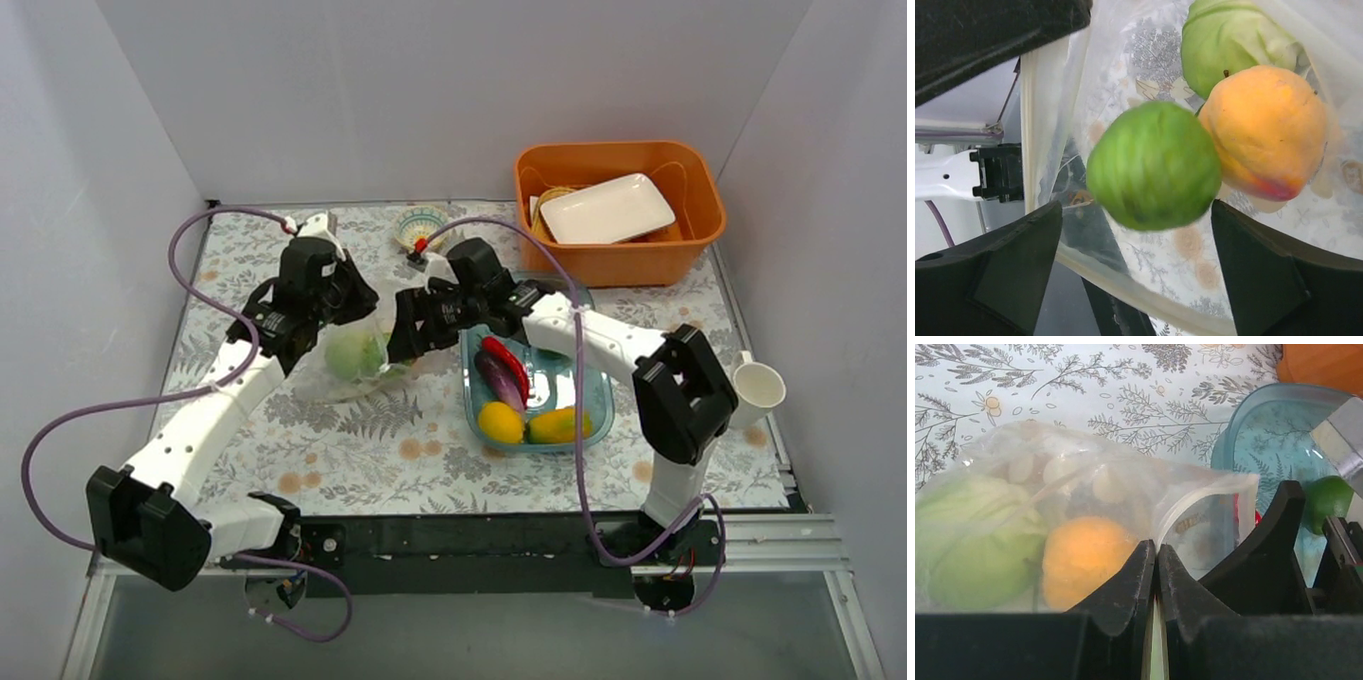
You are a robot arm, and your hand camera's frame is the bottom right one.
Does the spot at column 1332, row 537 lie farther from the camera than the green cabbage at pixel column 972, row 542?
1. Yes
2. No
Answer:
2. No
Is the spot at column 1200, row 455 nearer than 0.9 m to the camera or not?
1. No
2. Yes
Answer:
2. Yes
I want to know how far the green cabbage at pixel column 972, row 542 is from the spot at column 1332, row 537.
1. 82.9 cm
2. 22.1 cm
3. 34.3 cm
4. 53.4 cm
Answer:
2. 22.1 cm
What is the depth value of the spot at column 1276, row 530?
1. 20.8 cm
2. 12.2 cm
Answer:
1. 20.8 cm
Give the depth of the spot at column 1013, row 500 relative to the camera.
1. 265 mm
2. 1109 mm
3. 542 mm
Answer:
1. 265 mm
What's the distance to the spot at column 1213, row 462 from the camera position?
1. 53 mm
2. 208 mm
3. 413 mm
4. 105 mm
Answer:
3. 413 mm
